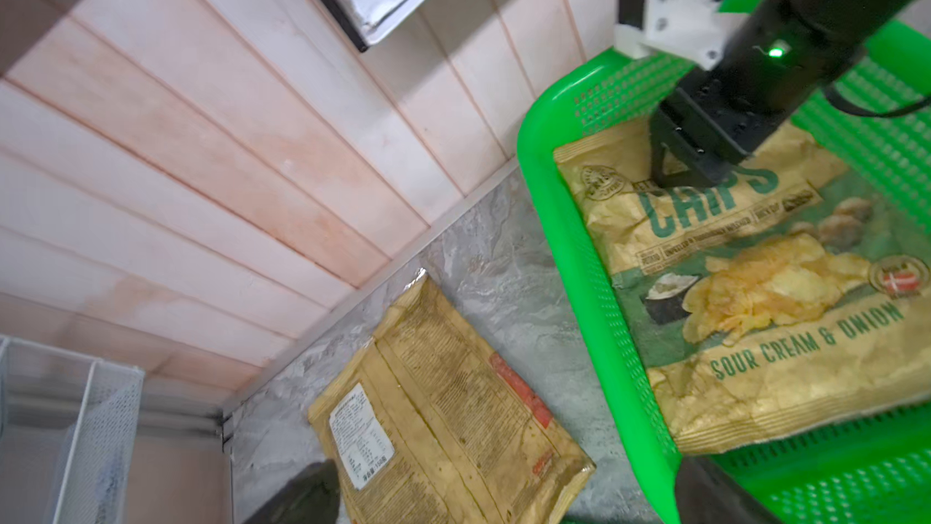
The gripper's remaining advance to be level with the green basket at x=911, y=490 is 4.8 centimeters.
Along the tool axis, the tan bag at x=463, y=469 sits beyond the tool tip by 15.5 centimeters.
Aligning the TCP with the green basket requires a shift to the right.
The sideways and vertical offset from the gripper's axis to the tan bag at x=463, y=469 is 4.0 centimeters to the left and 21.8 centimeters down.
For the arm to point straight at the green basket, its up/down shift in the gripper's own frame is 8.3 centimeters down.
